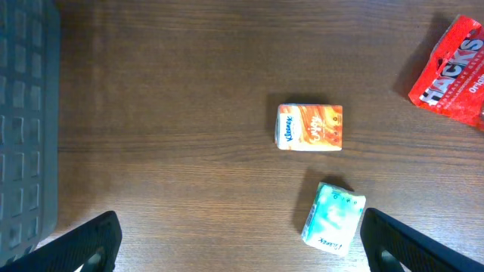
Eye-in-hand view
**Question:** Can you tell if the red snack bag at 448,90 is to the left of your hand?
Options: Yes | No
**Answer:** No

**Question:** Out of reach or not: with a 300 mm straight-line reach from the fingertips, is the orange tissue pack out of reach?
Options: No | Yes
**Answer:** No

